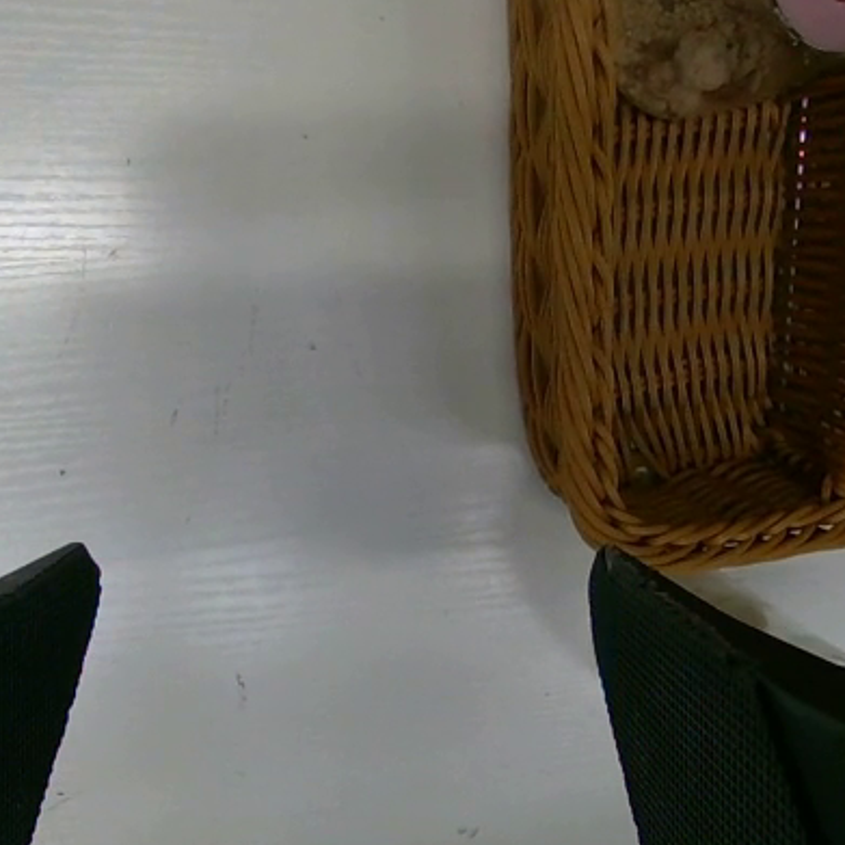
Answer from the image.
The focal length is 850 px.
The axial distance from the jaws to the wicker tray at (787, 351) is 14.3 cm.
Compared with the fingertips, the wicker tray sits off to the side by 15.4 cm right.
